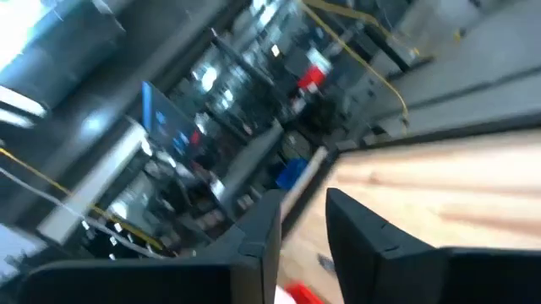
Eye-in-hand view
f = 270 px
Find the real distance, not the image one, between pixel (181, 100) and pixel (249, 117).
About 0.93 m.
Find the real distance, not the image one, between pixel (256, 87) and pixel (188, 13).
About 1.31 m.
Find the real distance, not the image one, between pixel (143, 206) and pixel (40, 52).
About 1.92 m.
Depth reading at pixel (143, 206)?
About 3.42 m.
camera distance: pixel (181, 100) less than pixel (40, 52)? True or false?
False.
i need the depth for pixel (256, 87)
About 3.86 m.
Find the depth of pixel (249, 117).
About 3.84 m.
